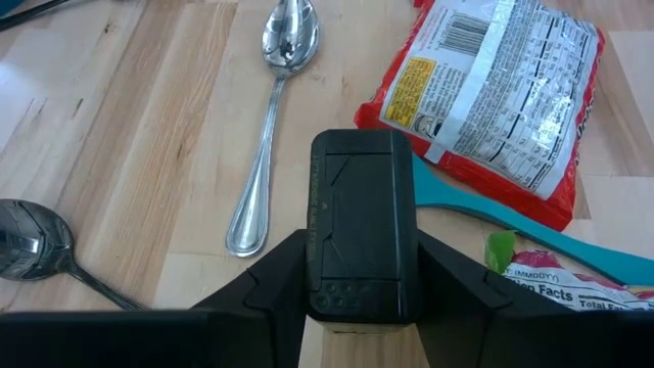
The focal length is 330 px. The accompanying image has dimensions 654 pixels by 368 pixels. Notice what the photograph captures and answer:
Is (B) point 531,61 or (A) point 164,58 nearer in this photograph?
(B) point 531,61

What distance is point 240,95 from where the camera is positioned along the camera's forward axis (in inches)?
8.71

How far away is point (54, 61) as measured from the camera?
248 mm

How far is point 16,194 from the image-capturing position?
0.200 m

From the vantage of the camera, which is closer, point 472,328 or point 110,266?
point 472,328

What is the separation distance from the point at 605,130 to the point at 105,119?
313 millimetres

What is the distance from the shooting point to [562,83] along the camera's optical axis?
0.167m

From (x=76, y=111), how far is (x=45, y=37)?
93 mm

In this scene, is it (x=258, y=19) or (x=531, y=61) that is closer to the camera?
(x=531, y=61)

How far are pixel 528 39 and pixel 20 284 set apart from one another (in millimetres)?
302

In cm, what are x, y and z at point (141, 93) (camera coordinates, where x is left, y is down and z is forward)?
(13.0, -6.5, 22.8)

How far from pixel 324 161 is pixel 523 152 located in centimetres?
11.2

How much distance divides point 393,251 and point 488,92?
117mm

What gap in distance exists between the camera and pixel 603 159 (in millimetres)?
183

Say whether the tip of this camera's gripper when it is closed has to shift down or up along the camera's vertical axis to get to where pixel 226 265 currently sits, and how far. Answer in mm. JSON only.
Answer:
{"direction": "down", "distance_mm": 22}

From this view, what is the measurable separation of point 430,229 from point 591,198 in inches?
3.46

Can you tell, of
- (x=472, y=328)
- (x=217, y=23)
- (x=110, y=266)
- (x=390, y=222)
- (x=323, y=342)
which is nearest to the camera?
(x=472, y=328)

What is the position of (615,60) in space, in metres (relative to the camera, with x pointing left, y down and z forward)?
(-0.186, -0.082, 0.212)

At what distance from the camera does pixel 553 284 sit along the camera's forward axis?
117 mm

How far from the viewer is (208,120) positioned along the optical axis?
21.4 cm

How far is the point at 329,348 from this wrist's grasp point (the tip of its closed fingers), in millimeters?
70

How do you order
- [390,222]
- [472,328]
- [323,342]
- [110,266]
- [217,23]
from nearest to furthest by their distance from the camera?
[472,328] → [390,222] → [323,342] → [110,266] → [217,23]

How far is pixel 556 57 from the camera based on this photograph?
0.171m

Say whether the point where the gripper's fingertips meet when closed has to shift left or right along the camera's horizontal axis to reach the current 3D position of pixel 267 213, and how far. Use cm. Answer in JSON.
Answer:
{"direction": "left", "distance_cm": 4.4}

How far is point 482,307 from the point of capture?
0.060m

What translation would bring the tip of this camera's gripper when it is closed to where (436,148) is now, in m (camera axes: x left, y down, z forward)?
(-0.046, -0.039, 0.064)

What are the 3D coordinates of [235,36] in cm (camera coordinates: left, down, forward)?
(7.0, -11.3, 24.6)
